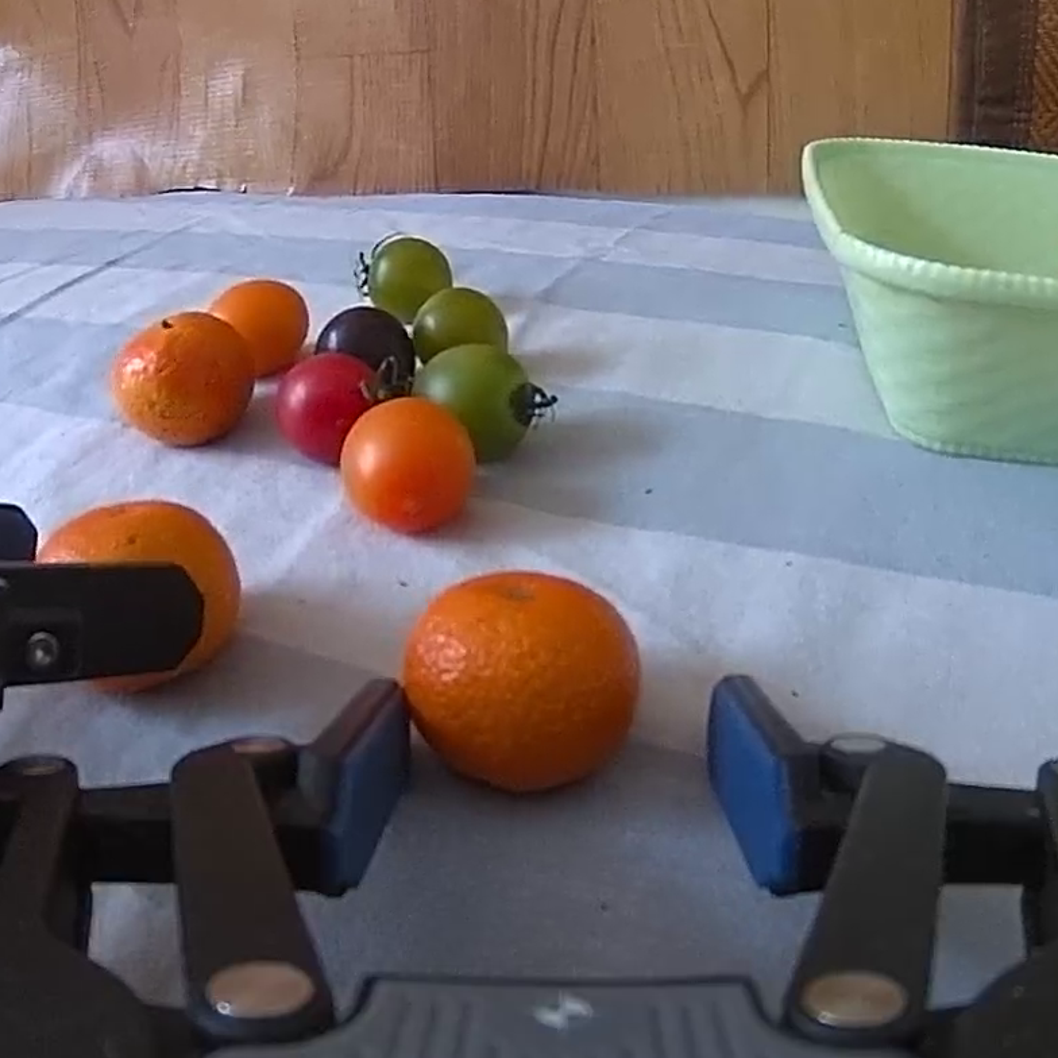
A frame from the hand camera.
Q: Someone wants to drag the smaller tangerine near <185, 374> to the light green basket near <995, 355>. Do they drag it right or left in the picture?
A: Right
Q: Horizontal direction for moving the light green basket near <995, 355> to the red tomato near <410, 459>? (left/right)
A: Left
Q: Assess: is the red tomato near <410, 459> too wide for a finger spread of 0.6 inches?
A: Yes
